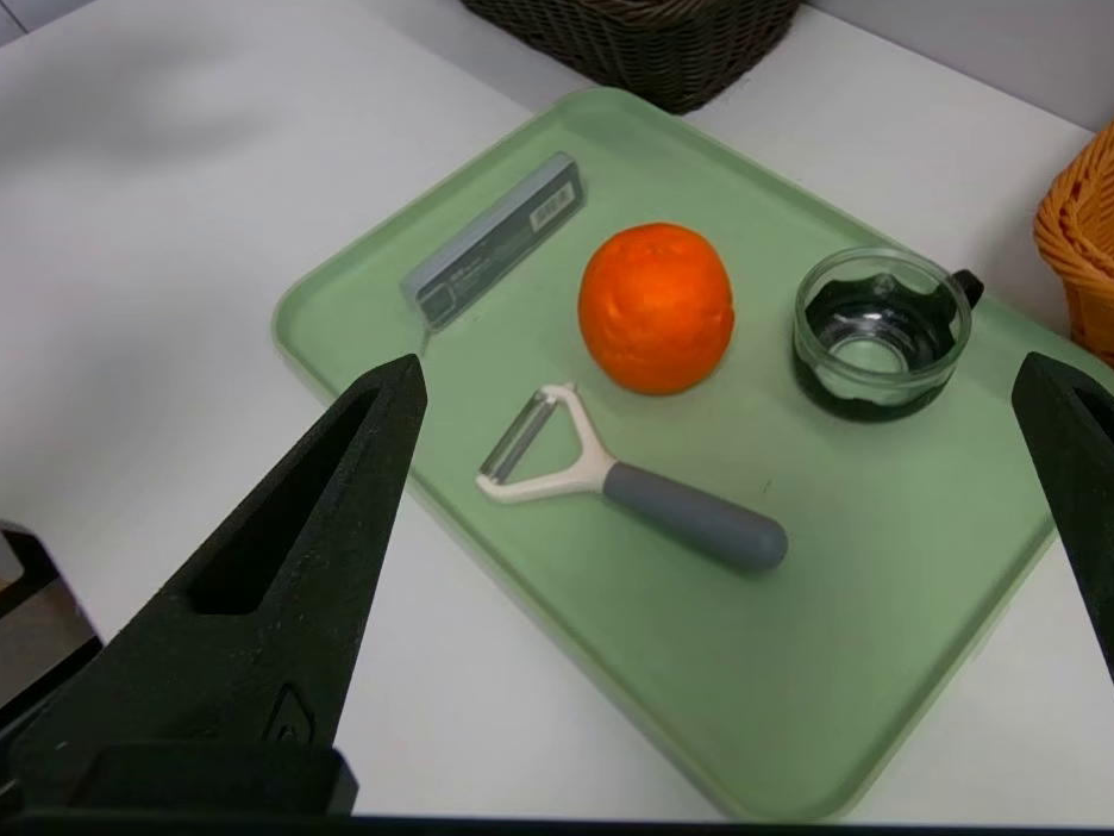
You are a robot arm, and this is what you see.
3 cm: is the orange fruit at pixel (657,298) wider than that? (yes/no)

yes

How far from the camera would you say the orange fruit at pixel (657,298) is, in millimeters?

about 333 mm

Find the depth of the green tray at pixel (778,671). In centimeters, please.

about 31.4 cm

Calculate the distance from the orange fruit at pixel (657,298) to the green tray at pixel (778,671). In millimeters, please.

about 163 mm

